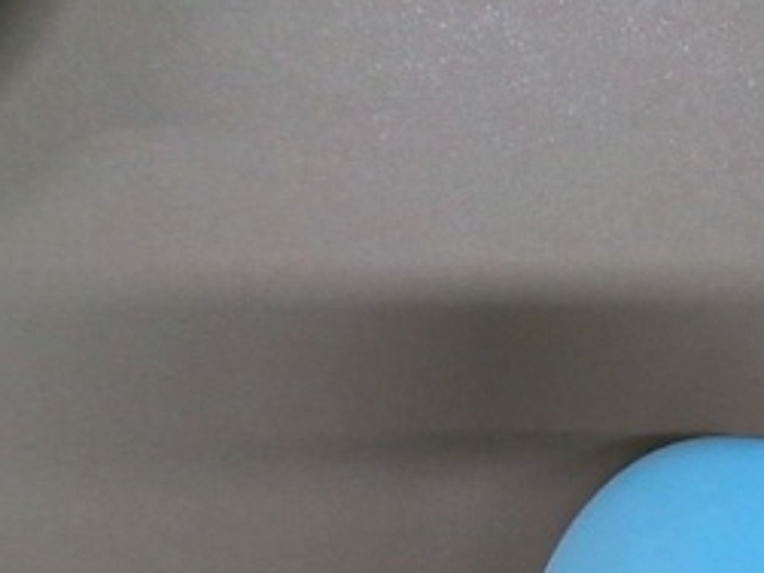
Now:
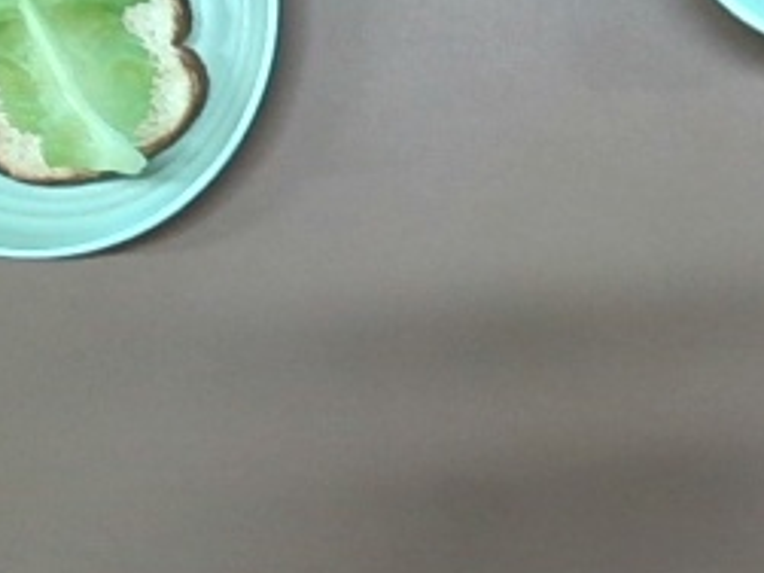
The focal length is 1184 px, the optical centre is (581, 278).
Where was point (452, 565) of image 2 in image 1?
out of view
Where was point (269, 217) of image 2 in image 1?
[7, 219]
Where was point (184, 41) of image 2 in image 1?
out of view
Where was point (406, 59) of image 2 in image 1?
out of view
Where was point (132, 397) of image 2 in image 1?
out of view
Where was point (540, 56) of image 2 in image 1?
out of view
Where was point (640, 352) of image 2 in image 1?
out of view
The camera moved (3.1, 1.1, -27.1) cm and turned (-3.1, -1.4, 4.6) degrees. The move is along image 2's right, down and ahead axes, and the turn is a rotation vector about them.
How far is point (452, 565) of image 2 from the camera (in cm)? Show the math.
Match in image 1: out of view, so can't triangulate
Depth by eye: about 49.4 cm
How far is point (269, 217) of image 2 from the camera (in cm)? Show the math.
Match in image 1: (7, 219)
Lens distortion: small
Without the rotation = (7, 219) rotated by (3.1, 1.4, -4.6) degrees = (35, 200)
Shift in x = 35 - 269 = -234 px
Pixels from centre = 35 - 581 = -546 px
Depth = (focal length * move right - pixels from centre * move ahead) / shift = (1184 * 3.1 - (-546) * (-27.1)) / (-234) = (3670.4 - 14796.6) / (-234) = -11126.2 / (-234) = 47.5 cm
